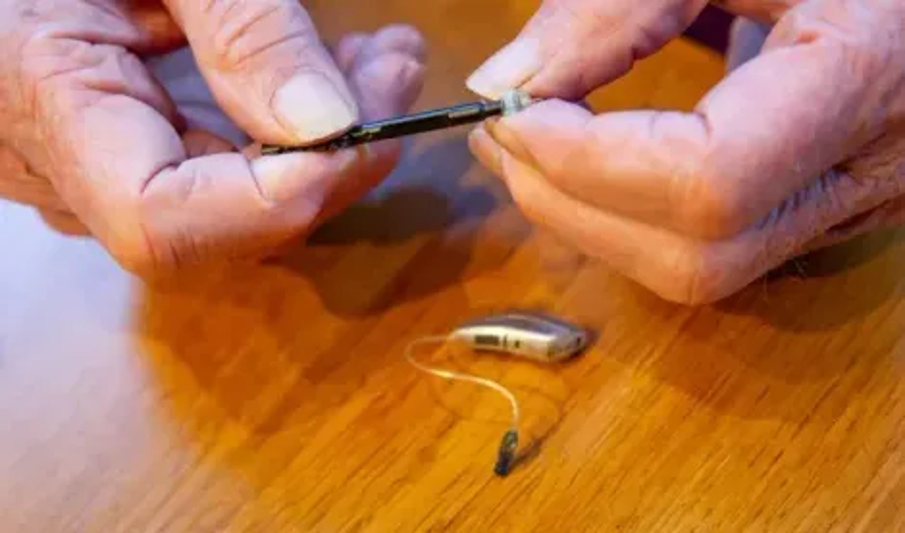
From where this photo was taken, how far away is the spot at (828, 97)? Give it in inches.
12.7 in.
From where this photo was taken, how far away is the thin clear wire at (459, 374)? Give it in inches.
14.3 in.
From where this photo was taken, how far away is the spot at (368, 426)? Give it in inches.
14.2 in.
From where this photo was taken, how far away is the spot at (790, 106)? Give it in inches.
12.6 in.
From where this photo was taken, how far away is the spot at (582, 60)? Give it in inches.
14.0 in.
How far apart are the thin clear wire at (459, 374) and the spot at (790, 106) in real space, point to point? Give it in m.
0.089 m.
